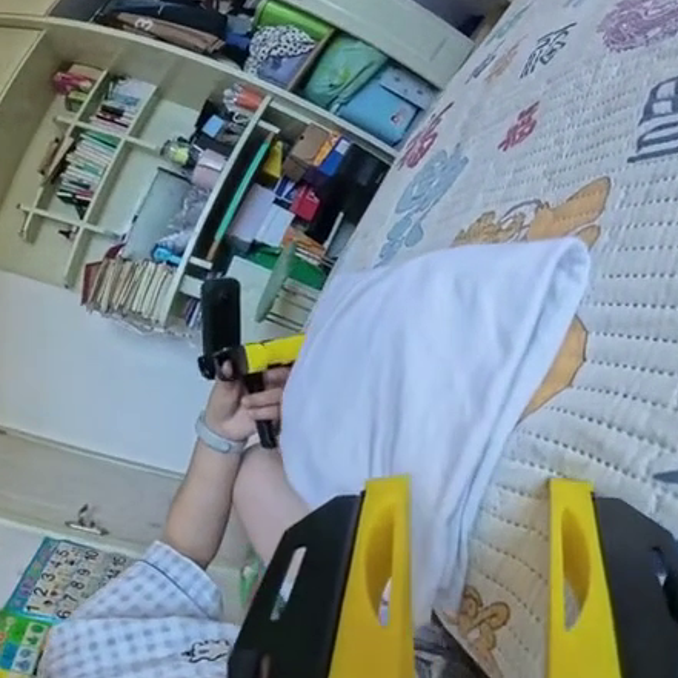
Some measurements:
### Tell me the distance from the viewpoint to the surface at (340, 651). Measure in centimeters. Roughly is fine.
It's 6 centimeters away.

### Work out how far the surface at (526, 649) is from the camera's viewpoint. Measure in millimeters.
Looks like 112 millimeters.

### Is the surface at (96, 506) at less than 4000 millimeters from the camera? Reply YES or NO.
YES

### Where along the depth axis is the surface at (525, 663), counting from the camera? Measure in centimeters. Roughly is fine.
Its depth is about 11 centimeters.

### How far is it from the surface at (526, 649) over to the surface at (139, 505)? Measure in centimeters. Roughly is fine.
Around 229 centimeters, point to point.

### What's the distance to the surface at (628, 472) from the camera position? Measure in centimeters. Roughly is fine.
That's 11 centimeters.

